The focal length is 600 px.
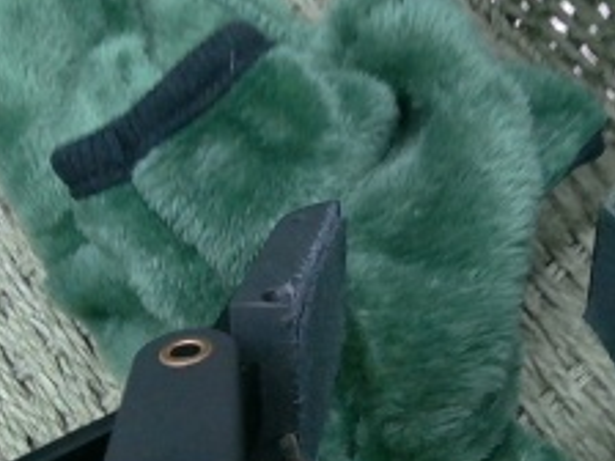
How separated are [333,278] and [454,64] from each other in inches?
2.58

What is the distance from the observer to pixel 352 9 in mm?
142

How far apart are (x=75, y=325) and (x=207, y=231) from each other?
6.7 cm

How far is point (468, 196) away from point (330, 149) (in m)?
0.04

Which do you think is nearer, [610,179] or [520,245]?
[520,245]

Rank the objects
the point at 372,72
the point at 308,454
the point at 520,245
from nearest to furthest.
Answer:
the point at 308,454, the point at 520,245, the point at 372,72

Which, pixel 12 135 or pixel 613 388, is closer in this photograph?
pixel 613 388

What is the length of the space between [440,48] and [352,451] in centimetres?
9.6

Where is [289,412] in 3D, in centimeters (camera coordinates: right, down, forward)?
(-0.2, 2.2, 7.6)

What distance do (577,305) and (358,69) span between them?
3.53 inches

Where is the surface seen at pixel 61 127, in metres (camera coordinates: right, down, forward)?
(-0.066, -0.029, 0.178)

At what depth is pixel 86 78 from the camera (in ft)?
0.61

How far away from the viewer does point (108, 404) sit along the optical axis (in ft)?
0.59

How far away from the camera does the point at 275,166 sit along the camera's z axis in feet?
0.49

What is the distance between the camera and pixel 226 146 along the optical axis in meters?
0.15

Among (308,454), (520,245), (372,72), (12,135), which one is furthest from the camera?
(12,135)

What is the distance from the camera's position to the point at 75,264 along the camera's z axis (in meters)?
0.17

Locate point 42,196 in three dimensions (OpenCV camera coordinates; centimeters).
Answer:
(-6.9, -0.9, 17.2)

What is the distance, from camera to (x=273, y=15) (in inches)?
7.48

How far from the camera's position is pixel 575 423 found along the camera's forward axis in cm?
15.2

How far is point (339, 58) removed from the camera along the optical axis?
0.495 ft

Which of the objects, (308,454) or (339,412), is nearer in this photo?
(308,454)

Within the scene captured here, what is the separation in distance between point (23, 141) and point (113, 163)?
0.03m
